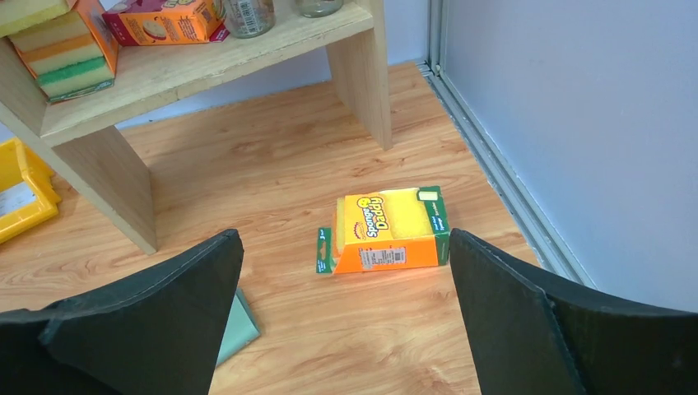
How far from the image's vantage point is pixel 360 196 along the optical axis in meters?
0.427

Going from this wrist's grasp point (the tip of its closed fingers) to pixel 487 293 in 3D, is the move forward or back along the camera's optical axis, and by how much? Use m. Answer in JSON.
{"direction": "back", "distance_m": 0.042}

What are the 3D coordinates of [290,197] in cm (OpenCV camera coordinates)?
(-8.2, 0.3, 53.4)

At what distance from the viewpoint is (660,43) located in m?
0.265

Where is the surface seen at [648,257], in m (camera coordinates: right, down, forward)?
(0.280, 0.058, 0.323)

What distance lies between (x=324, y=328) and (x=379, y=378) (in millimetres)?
79

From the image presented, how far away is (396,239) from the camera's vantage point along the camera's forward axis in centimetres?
38.2

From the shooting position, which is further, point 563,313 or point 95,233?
point 95,233

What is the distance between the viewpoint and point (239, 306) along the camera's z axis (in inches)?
16.10

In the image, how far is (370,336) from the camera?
0.386 meters

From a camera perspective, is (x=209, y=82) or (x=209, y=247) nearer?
(x=209, y=247)

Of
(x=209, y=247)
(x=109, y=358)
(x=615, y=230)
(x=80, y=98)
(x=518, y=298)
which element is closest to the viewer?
(x=109, y=358)

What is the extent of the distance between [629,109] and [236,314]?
0.439 metres

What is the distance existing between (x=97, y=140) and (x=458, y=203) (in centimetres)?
48.6

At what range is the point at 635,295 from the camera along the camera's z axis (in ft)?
1.143

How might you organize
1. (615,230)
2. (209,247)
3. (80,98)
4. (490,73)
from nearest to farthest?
1. (209,247)
2. (615,230)
3. (80,98)
4. (490,73)

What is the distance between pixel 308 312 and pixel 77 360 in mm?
369

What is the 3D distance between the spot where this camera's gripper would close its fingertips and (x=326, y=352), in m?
0.277

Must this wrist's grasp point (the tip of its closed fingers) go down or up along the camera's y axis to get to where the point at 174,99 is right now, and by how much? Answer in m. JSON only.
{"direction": "up", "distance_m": 0.120}

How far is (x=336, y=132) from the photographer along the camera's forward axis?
0.618m

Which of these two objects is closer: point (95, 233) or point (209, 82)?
point (209, 82)

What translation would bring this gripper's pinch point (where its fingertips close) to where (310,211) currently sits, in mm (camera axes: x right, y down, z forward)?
(-44, 6, 362)

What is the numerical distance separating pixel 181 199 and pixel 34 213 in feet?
0.719

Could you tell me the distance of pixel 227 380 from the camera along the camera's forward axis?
1.235ft

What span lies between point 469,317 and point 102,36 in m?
0.476

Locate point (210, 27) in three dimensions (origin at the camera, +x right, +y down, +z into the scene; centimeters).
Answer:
(-16.1, -20.1, 41.9)

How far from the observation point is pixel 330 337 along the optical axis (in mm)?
390
